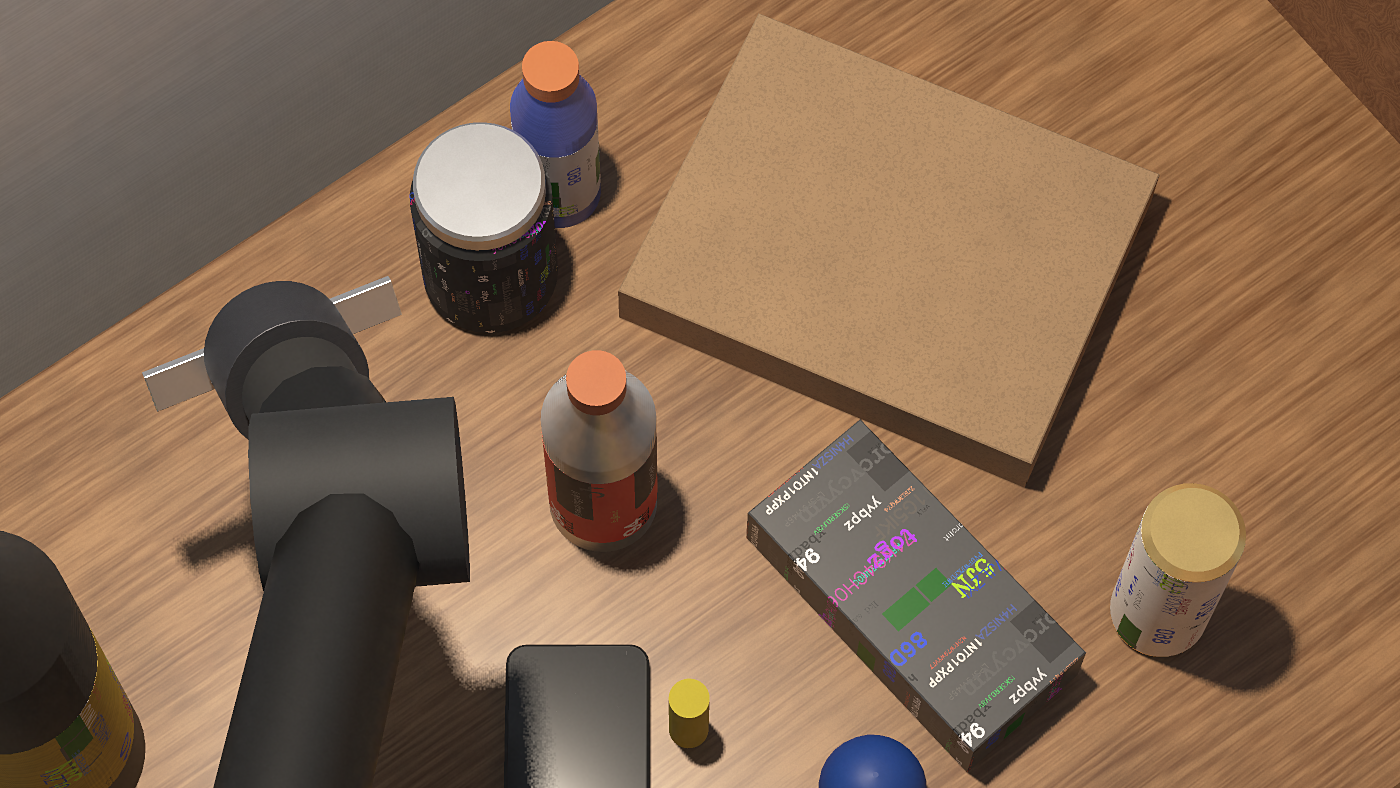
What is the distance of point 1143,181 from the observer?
71.04 inches

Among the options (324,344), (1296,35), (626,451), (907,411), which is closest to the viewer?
(324,344)

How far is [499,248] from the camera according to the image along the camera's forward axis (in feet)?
5.61

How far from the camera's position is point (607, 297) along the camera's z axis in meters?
1.82

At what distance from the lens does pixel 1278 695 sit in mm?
1732

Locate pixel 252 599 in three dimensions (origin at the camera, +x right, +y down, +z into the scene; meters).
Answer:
(-0.243, 0.112, 1.748)

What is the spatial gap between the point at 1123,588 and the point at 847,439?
16.9 centimetres

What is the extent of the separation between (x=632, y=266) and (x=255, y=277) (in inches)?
8.55

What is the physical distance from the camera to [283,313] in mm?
1546

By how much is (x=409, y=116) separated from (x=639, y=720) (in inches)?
20.84

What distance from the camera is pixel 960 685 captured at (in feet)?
5.54

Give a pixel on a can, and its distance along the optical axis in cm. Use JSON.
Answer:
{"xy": [1177, 569], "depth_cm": 161.8}

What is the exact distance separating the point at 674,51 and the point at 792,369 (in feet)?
0.74

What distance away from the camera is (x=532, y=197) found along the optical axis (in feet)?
5.59

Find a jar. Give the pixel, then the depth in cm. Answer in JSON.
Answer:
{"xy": [484, 227], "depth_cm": 169.7}

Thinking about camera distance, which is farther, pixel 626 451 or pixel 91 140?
pixel 91 140

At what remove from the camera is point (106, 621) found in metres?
1.74

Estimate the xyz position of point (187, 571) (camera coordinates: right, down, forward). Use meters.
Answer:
(-0.279, 0.097, 1.754)

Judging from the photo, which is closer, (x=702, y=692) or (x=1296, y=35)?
(x=702, y=692)
